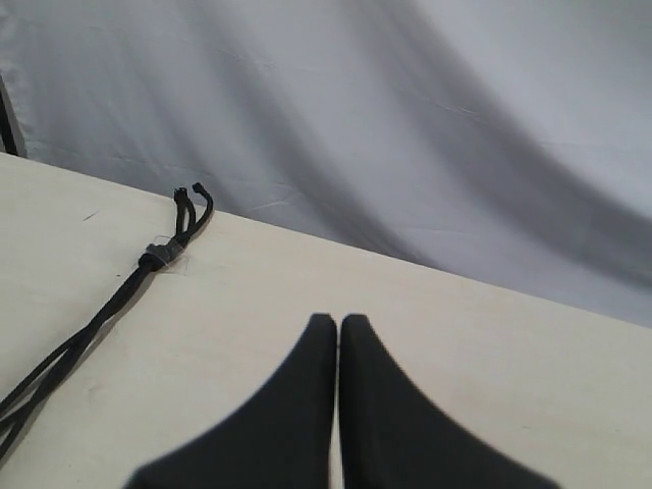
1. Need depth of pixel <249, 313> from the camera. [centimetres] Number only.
51.9
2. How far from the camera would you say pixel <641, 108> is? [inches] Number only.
28.5
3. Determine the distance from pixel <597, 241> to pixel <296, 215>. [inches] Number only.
21.5
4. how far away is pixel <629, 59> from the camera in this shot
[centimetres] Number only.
69.6
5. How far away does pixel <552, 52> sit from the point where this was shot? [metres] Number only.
0.719
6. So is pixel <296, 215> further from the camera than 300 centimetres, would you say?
no
